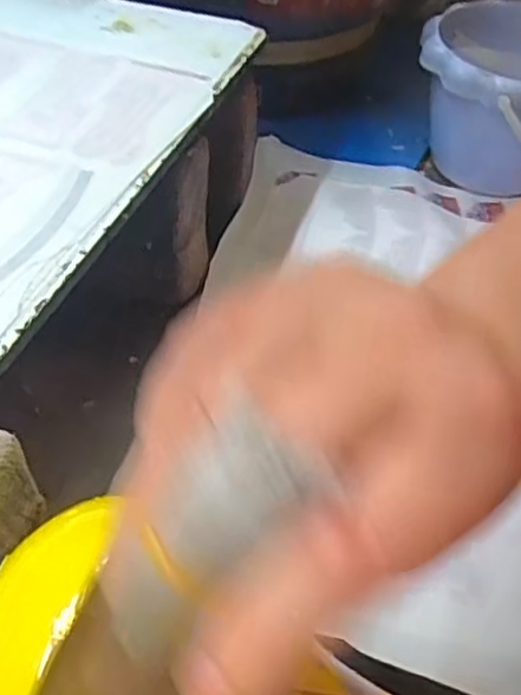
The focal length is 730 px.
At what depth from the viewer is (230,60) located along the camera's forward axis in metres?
0.473

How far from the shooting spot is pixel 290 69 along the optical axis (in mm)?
643

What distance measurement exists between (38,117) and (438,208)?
0.319 m

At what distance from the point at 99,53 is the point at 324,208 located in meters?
0.200

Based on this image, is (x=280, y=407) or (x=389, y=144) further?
(x=389, y=144)

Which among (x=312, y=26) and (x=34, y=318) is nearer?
(x=34, y=318)

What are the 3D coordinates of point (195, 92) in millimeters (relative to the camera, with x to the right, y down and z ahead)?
(-40, -157, 451)

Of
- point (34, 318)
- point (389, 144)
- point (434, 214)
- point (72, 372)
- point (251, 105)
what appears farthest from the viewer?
point (389, 144)

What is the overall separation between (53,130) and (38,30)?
0.134m

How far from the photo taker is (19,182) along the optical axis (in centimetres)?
38.6

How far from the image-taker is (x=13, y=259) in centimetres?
34.4

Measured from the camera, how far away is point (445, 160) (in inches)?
24.35

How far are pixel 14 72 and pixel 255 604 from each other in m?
0.431

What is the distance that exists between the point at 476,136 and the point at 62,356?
353 millimetres

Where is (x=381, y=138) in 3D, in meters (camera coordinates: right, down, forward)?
(0.112, -0.193, 0.676)

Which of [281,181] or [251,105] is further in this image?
[281,181]

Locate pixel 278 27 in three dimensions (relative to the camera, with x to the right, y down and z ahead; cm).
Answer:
(1.4, -25.4, 58.2)

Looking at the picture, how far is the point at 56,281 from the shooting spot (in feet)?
1.116

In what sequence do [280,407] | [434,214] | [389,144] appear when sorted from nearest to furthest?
[280,407], [434,214], [389,144]

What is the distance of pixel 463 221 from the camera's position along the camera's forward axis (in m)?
0.585

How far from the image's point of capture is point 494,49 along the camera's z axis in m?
0.617

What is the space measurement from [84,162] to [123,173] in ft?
0.085

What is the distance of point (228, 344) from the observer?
0.530 feet
